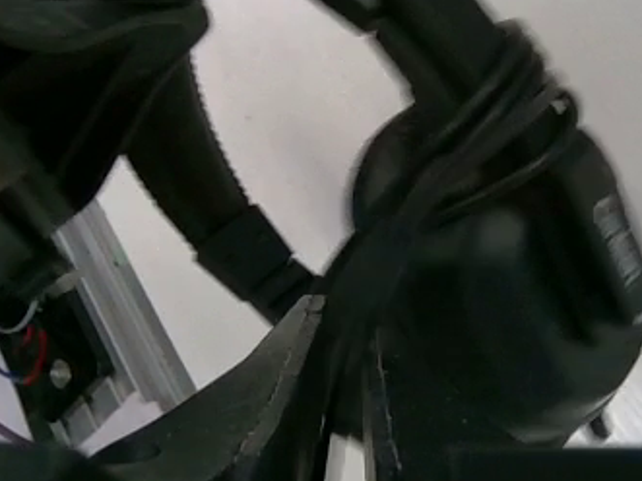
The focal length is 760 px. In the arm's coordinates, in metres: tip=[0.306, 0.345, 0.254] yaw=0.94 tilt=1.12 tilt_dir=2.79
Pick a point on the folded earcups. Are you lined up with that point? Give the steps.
Folded earcups: at (532, 274)
Going straight down, the gripper lands at: (344, 311)
Offset right in the image ≈ 0.025 m
Offset up in the image ≈ 0.010 m
Image right, in the arm's axes = (cos(yaw), sin(yaw)) = (cos(0.94), sin(0.94)) = (0.590, 0.808)
Image up, in the arm's axes = (-sin(yaw), cos(yaw)) = (-0.808, 0.590)
Move = offset right · image right + offset up · image up = 0.025 · (0.590, 0.808) + 0.010 · (-0.808, 0.590) = (0.007, 0.026) m
Goal = tip + move = (0.306, 0.345) + (0.007, 0.026) = (0.313, 0.371) m
Length of the move = √(0.007² + 0.026²) = 0.027 m
Lined up (within 0.02 m)? 0.027 ≥ 0.02, so no
